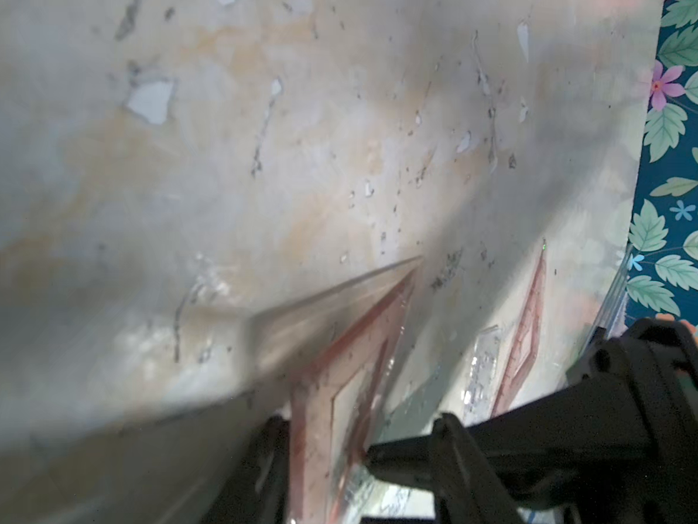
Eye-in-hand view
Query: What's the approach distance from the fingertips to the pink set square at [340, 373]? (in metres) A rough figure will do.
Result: Around 0.02 m
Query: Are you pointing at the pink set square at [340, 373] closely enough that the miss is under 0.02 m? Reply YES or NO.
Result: YES
